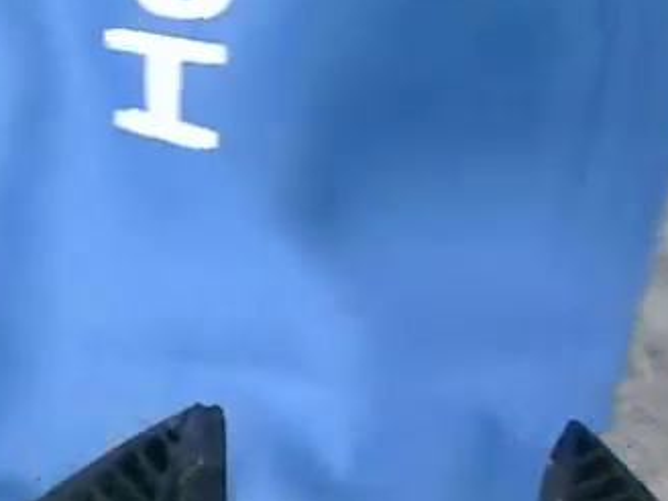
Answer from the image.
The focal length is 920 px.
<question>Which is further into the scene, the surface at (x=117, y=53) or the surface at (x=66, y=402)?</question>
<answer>the surface at (x=66, y=402)</answer>
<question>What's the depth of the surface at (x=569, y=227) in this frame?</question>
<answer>173 mm</answer>
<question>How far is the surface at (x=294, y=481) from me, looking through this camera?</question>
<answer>191 mm</answer>
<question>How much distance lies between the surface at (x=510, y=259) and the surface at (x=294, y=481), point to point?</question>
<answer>65 mm</answer>
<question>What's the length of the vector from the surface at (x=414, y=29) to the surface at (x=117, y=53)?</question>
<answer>51 mm</answer>
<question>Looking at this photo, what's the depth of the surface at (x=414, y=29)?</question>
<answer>156 mm</answer>
